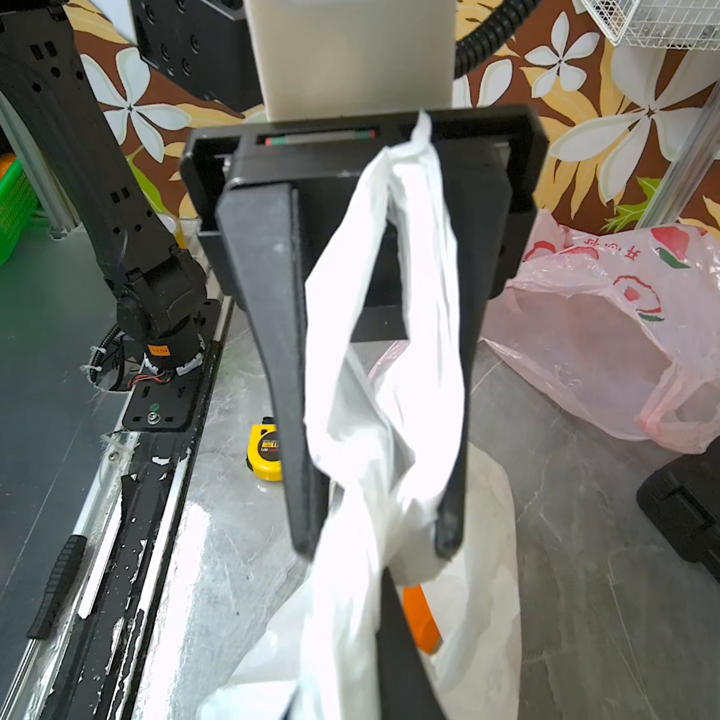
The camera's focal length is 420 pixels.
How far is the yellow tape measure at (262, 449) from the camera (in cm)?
42.0
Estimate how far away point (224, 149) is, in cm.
12.2
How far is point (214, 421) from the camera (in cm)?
48.6
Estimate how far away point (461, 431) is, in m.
0.083
